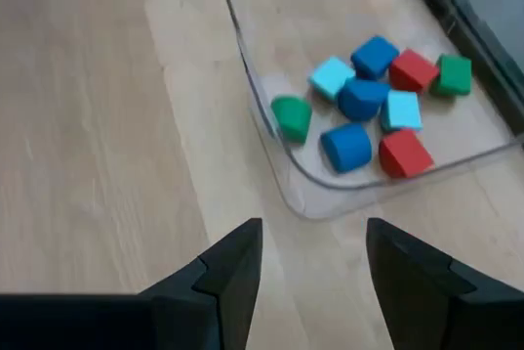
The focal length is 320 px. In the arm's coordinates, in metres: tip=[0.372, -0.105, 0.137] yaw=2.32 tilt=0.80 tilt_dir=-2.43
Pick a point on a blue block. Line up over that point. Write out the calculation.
Blue block: pixel (346, 145)
Spot straight below the gripper: (292, 282)
Gap right in the picture ≈ 0.043 m
Gap up in the picture ≈ 0.103 m
Picture right, in the arm's axes = (cos(yaw), sin(yaw)) = (cos(2.32), sin(2.32)) = (-0.681, 0.732)
Picture up, in the arm's axes = (-sin(yaw), cos(yaw)) = (-0.732, -0.681)
Move = gap right × picture right + gap up × picture up = 0.043 × (-0.681, 0.732) + 0.103 × (-0.732, -0.681) = (-0.105, -0.039) m
Goal = tip + move = (0.372, -0.105) + (-0.105, -0.039) = (0.267, -0.144) m
Length of the move = √((-0.105)² + (-0.039)²) = 0.112 m
Already lined up (within 0.02 m)? 0.112 ≥ 0.02, so no
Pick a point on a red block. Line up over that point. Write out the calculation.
Red block: pixel (403, 153)
Spot straight below the gripper: (292, 282)
Gap right in the picture ≈ 0.089 m
Gap up in the picture ≈ 0.096 m
Picture right, in the arm's axes = (cos(yaw), sin(yaw)) = (cos(2.32), sin(2.32)) = (-0.681, 0.732)
Picture up, in the arm's axes = (-sin(yaw), cos(yaw)) = (-0.732, -0.681)
Move = gap right × picture right + gap up × picture up = 0.089 × (-0.681, 0.732) + 0.096 × (-0.732, -0.681) = (-0.131, 0.000) m
Goal = tip + move = (0.372, -0.105) + (-0.131, 0.000) = (0.241, -0.105) m
Length of the move = √((-0.131)² + 0.000²) = 0.131 m
Already lined up (within 0.02 m)? 0.131 ≥ 0.02, so no
